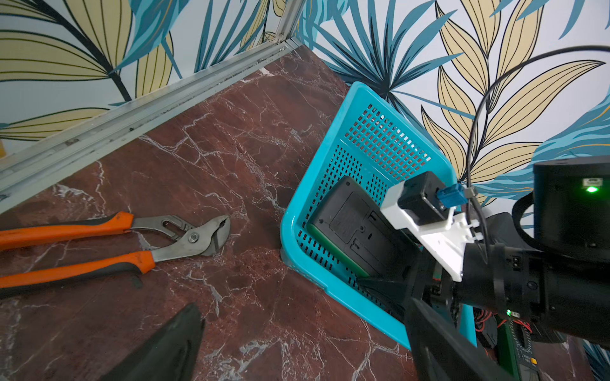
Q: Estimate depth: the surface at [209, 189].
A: Approximately 28.1cm.
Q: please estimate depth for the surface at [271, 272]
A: Roughly 27.4cm from the viewpoint.
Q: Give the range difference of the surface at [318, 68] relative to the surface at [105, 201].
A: 33.3cm behind.
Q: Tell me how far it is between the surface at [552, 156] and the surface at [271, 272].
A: Close to 72.4cm.
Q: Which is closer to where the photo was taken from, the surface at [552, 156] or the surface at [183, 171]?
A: The surface at [183, 171].
